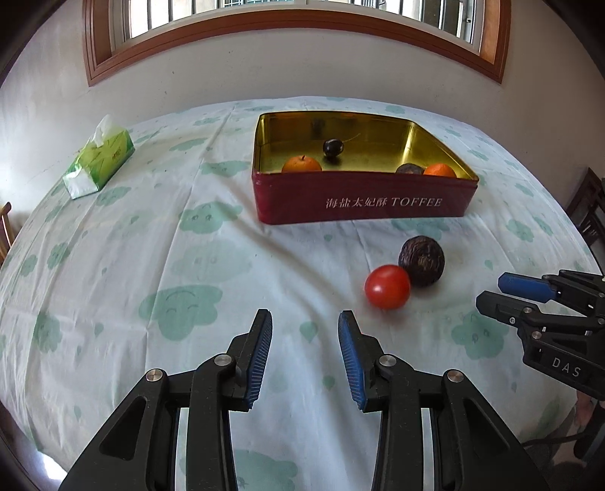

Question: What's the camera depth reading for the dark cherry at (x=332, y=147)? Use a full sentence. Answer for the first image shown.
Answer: The dark cherry at (x=332, y=147) has a depth from the camera of 274 millimetres.

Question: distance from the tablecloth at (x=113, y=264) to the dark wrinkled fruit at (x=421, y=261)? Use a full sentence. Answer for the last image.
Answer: Going straight from the tablecloth at (x=113, y=264) to the dark wrinkled fruit at (x=421, y=261) covers 272 millimetres.

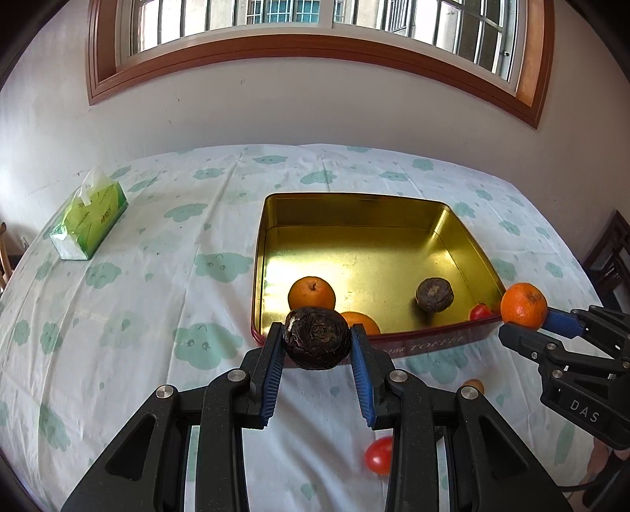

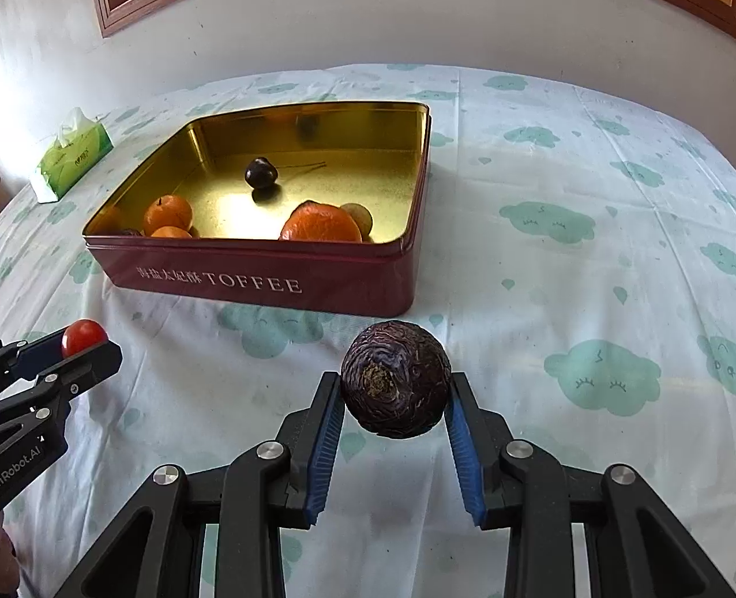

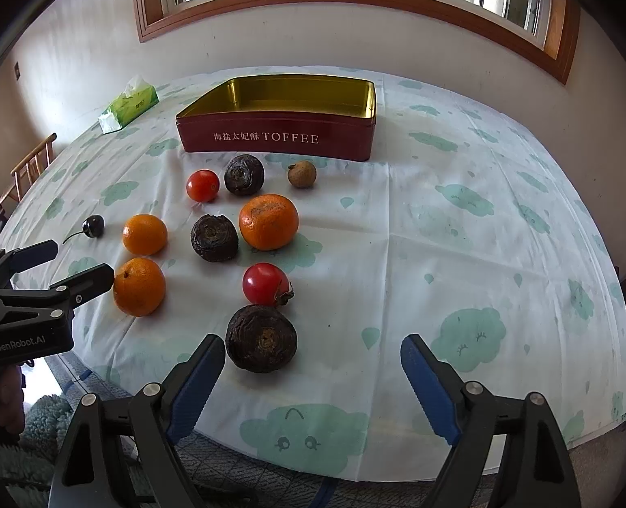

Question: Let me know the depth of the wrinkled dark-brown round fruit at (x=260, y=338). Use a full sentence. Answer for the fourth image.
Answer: Measured from the camera, the wrinkled dark-brown round fruit at (x=260, y=338) is 118 millimetres away.

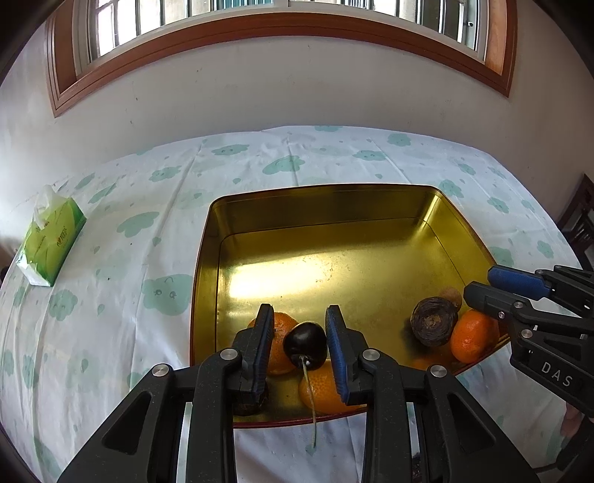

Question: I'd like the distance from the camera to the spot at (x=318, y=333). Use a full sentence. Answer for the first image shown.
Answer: Along the camera's viewing axis, the spot at (x=318, y=333) is 141 millimetres out.

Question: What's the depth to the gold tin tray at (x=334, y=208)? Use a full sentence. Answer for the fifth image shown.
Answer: The z-distance from the camera to the gold tin tray at (x=334, y=208) is 222 millimetres.

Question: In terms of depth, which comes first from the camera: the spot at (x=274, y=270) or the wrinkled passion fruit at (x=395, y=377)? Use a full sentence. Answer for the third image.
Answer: Between the wrinkled passion fruit at (x=395, y=377) and the spot at (x=274, y=270), the nearer to the camera turns out to be the wrinkled passion fruit at (x=395, y=377).

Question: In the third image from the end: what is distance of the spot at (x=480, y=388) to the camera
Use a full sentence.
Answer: The distance between the camera and the spot at (x=480, y=388) comes out to 158 millimetres.

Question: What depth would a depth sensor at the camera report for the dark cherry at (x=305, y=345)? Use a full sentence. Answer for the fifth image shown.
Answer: The dark cherry at (x=305, y=345) lies at roughly 104 millimetres from the camera.

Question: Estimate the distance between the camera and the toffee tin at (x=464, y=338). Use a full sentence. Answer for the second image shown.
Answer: The camera is separated from the toffee tin at (x=464, y=338) by 188 millimetres.

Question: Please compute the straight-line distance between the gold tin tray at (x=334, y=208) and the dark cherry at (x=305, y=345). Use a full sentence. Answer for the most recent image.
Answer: Between the gold tin tray at (x=334, y=208) and the dark cherry at (x=305, y=345), the distance is 151 millimetres.

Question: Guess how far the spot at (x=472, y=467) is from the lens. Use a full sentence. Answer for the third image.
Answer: Looking through the camera, the spot at (x=472, y=467) is about 75 millimetres away.

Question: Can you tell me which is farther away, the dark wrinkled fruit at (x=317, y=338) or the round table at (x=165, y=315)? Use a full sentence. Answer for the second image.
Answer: In terms of distance to the camera, between the dark wrinkled fruit at (x=317, y=338) and the round table at (x=165, y=315) the larger belongs to the round table.

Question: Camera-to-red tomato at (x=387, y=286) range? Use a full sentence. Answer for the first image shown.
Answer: The photo places the red tomato at (x=387, y=286) at a depth of 139 millimetres.

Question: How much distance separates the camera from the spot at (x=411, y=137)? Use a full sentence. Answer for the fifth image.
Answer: Looking through the camera, the spot at (x=411, y=137) is about 433 millimetres away.

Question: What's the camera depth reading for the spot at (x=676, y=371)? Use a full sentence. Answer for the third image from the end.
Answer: The camera sees the spot at (x=676, y=371) at a depth of 143 millimetres.

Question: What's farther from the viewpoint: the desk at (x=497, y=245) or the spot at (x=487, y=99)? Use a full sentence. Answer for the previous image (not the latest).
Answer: Of the desk at (x=497, y=245) and the spot at (x=487, y=99), the camera is farther from the spot at (x=487, y=99).

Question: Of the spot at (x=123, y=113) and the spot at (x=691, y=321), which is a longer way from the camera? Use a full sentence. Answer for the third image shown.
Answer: Comparing the spot at (x=123, y=113) with the spot at (x=691, y=321), the object at greater depth is the spot at (x=123, y=113).

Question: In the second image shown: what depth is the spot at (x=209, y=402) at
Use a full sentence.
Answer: The distance between the lens and the spot at (x=209, y=402) is 61 millimetres.

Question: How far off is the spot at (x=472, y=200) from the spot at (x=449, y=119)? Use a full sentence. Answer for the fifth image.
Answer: The straight-line distance between the spot at (x=449, y=119) and the spot at (x=472, y=200) is 435 millimetres.

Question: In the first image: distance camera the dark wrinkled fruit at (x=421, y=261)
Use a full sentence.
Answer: Along the camera's viewing axis, the dark wrinkled fruit at (x=421, y=261) is 155 millimetres out.

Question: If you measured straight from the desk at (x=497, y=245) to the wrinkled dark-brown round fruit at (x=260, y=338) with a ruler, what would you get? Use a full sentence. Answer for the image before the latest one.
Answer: The distance separating the desk at (x=497, y=245) and the wrinkled dark-brown round fruit at (x=260, y=338) is roughly 219 millimetres.

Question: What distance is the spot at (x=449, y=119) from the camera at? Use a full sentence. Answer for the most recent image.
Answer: The distance between the camera and the spot at (x=449, y=119) comes out to 508 millimetres.

